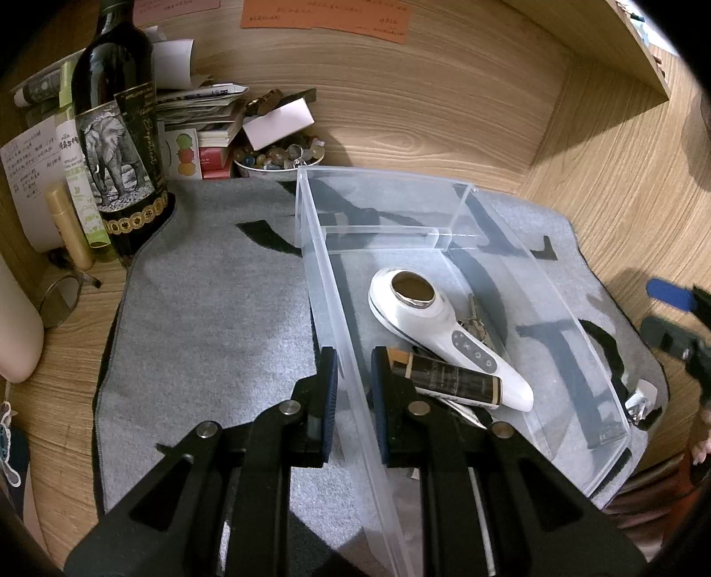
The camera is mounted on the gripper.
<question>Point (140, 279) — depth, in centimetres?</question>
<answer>17.2 centimetres</answer>
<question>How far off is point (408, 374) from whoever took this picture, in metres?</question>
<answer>0.146 metres</answer>
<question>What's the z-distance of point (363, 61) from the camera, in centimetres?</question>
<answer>26.3 centimetres</answer>
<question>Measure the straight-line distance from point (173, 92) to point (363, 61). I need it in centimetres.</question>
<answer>23.4 centimetres</answer>
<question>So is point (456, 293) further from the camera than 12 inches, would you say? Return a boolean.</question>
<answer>false</answer>
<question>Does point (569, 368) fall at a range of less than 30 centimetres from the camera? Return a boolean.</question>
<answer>true</answer>
